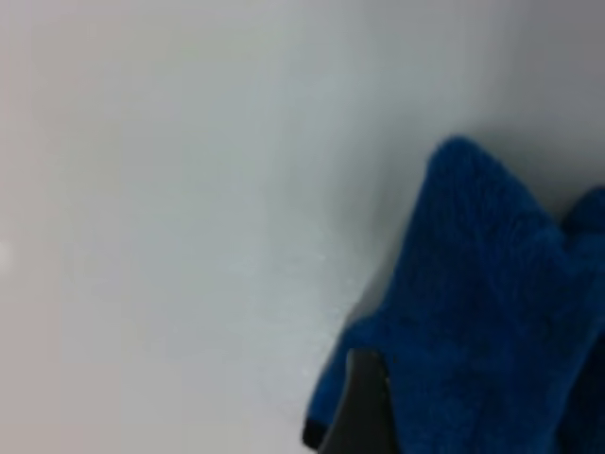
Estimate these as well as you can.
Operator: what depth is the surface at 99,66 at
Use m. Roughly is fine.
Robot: 0.16 metres
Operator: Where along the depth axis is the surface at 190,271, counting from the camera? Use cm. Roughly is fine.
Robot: 18 centimetres
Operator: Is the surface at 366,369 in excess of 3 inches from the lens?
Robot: yes
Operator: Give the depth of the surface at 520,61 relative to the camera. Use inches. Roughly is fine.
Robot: 6 inches
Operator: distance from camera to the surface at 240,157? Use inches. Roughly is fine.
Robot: 6 inches
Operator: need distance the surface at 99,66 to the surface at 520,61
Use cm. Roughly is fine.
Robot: 11 centimetres
